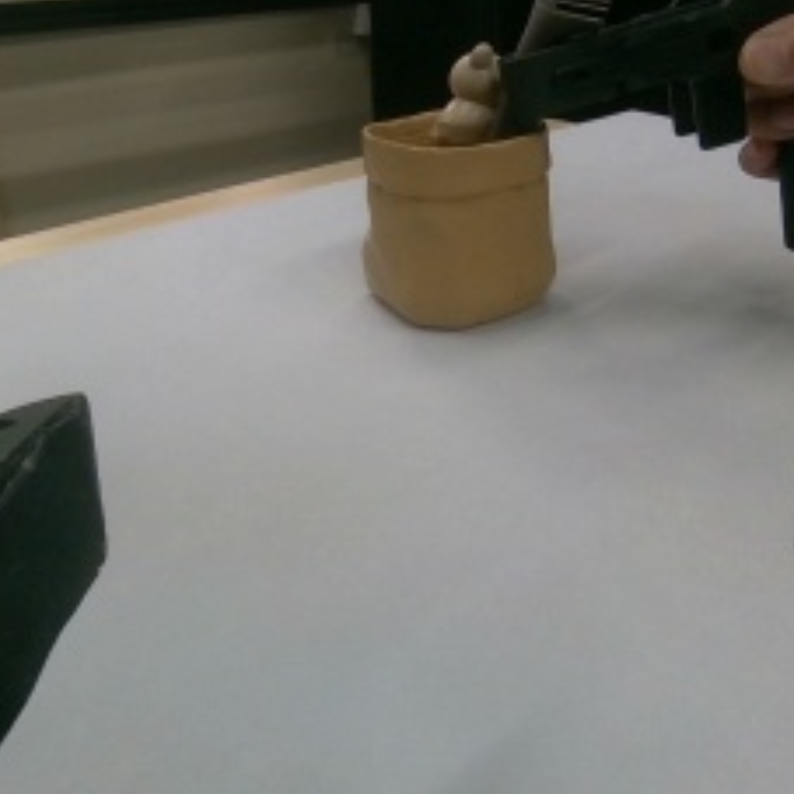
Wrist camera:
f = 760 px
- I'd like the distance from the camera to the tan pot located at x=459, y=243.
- about 30.3 cm
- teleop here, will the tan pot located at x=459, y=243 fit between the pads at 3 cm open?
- nope
